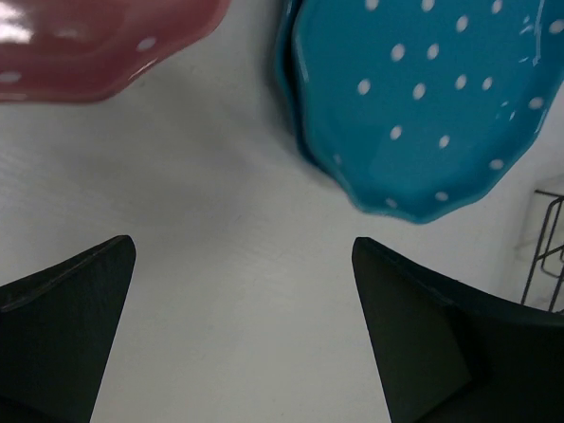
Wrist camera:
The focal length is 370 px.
> Pushed sideways the long way to the frame's border, which border does the blue plate at pixel column 429, row 67 hit, right or left?
Left.
> Would the test x < width / 2 evaluate to true for the pink plate at pixel column 50, row 34?
Yes.
